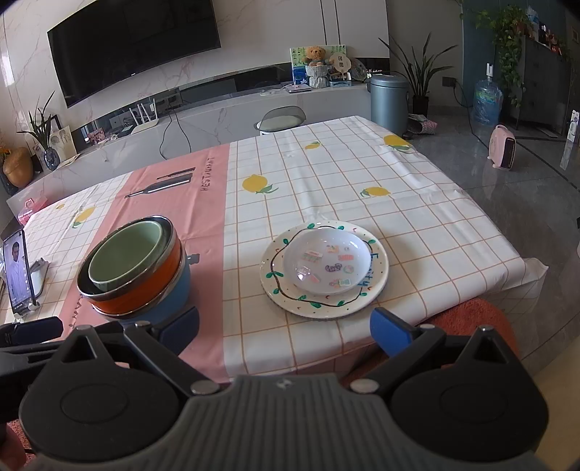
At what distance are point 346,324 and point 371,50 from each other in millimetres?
1983

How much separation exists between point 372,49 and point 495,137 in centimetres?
103.1

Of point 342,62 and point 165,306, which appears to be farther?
point 342,62

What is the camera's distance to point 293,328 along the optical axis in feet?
0.87

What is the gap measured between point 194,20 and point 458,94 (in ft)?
7.01

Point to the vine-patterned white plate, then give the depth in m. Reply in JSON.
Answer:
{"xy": [375, 270], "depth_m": 0.283}

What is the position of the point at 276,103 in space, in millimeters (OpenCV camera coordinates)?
(-59, -850, 1492)

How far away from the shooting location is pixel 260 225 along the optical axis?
1.303 feet

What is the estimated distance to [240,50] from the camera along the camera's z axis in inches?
55.94

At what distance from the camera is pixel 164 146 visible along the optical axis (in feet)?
5.06

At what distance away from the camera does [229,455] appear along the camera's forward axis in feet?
0.12

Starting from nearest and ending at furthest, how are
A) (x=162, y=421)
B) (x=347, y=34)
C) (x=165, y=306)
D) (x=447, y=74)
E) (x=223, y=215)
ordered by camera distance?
1. (x=162, y=421)
2. (x=165, y=306)
3. (x=223, y=215)
4. (x=347, y=34)
5. (x=447, y=74)

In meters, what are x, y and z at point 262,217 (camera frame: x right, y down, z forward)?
(-0.035, -0.041, 0.411)

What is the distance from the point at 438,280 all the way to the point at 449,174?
3.851ft

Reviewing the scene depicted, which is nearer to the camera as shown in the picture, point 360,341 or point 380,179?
point 360,341

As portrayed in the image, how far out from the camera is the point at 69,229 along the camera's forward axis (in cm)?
49.7

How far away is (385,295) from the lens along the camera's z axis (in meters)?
0.28

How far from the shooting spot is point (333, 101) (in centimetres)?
151.7
